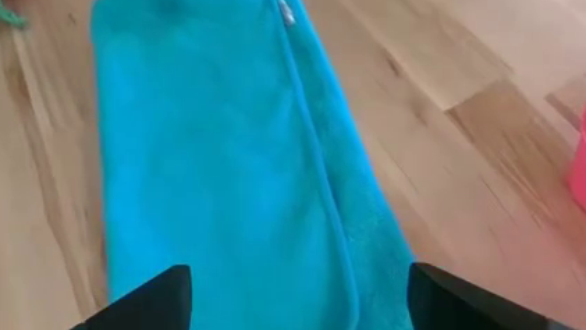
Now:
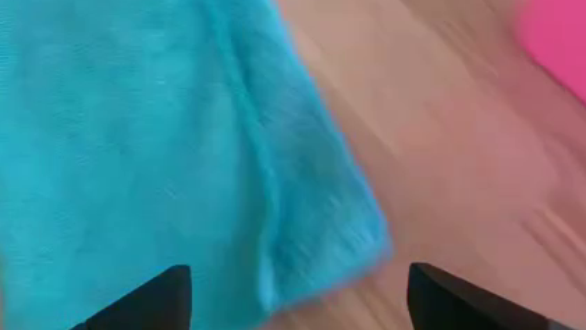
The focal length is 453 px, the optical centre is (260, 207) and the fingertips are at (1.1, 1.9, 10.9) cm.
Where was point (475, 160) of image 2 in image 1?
[530, 286]
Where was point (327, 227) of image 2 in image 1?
out of view
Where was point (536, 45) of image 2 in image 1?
[585, 199]
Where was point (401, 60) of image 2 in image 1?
[471, 196]
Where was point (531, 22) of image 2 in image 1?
[580, 180]
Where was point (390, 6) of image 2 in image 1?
[465, 150]
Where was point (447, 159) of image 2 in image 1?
[506, 283]
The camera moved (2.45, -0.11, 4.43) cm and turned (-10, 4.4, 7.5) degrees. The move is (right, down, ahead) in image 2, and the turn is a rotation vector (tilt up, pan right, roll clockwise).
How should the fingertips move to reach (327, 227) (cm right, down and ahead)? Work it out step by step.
Same point in image 1: out of view, so can't triangulate
Estimated depth ≈ 17.0 cm
Right of the camera = (x - centre x) * depth / focal length = (327 - 260) * 17.0 / 453 = 2.5 cm
Down from the camera = (y - centre y) * depth / focal length = (227 - 207) * 17.0 / 453 = 0.8 cm
Offset = (right, down, depth) - fingertips = (2.5, 0.8, 17.0) - (1.1, 1.9, 10.9) = (1.4, -1.1, 6.1) cm
If I closed now, would that point be between the fingertips? no
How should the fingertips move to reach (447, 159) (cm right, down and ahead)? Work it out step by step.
Same point in image 1: (506, 283)
Lens distortion: small, but the parallax is too slight for a reliable depth
Estimated depth ≈ 16.7 cm
Right of the camera = (x - centre x) * depth / focal length = (447 - 260) * 16.7 / 453 = 6.9 cm
Down from the camera = (y - centre y) * depth / focal length = (159 - 207) * 16.7 / 453 = -1.8 cm
Offset = (right, down, depth) - fingertips = (6.9, -1.8, 16.7) - (1.1, 1.9, 10.9) = (5.8, -3.7, 5.8) cm
If I closed now, would that point be between the fingertips? no
